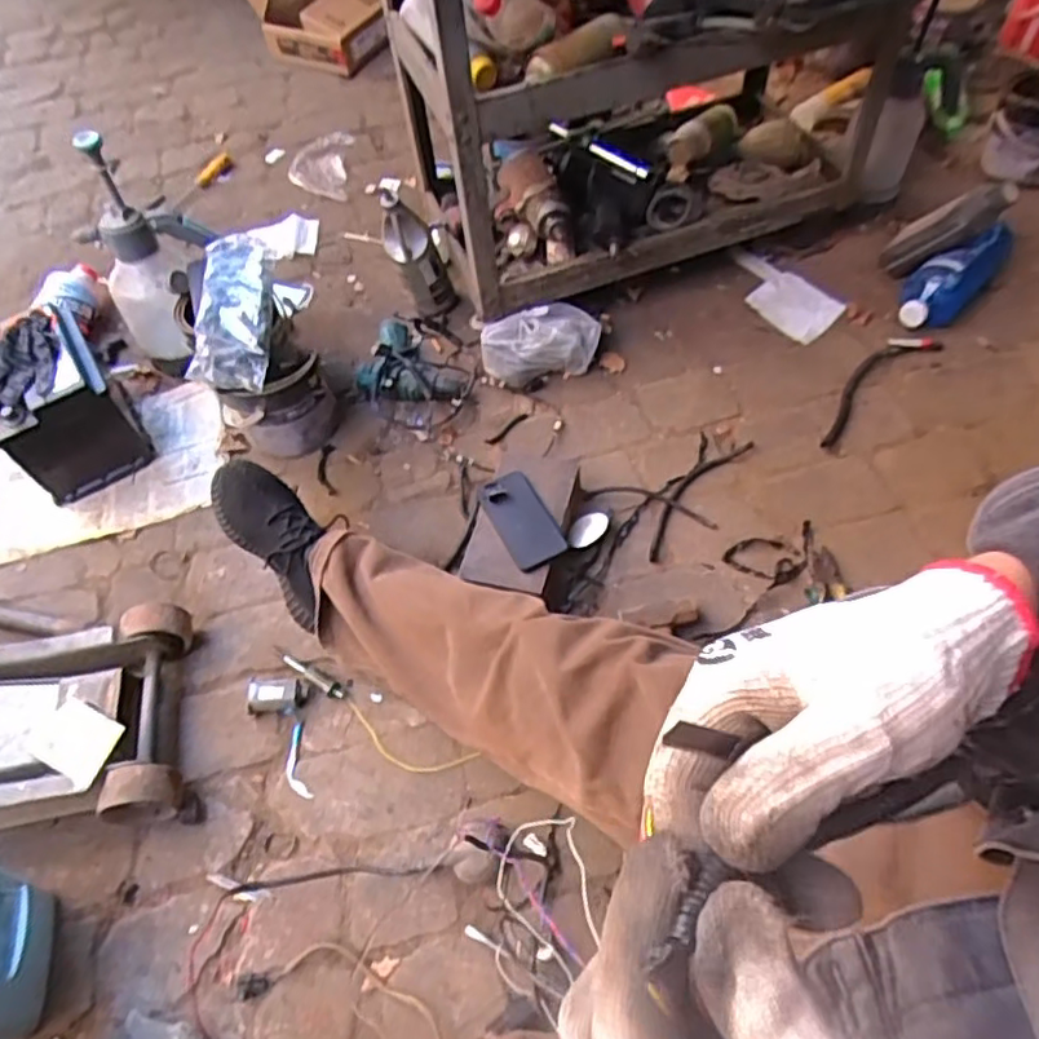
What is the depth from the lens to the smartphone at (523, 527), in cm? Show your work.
Opposite edges: (497, 478), (549, 563)
Real size across the line of sight ~ 13.4 cm
Size in pixels = sqrt((549 - 497)**2 + (563 - 478)**2) = 100 px
Focal length ~ 770 px
Depth = focal length * real size / size in pixels = 770 * 13.4 / 100 = 103.2 cm
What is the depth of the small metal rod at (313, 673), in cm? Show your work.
Opposite edges: (280, 654), (346, 696)
Real size across the line of sight ~ 10.0 cm
Size in pixels = sqrt((346 - 280)**2 + (696 - 654)**2) = 78 px
Depth = focal length * real size / size in pixels = 770 * 10.0 / 78 = 98.7 cm
